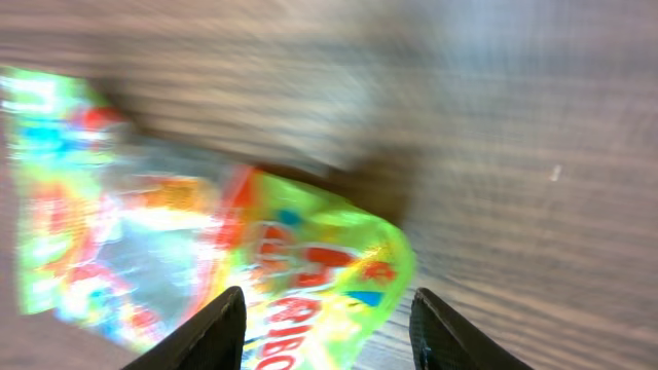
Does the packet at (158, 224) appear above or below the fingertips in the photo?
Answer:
above
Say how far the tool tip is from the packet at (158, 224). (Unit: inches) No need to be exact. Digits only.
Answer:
4
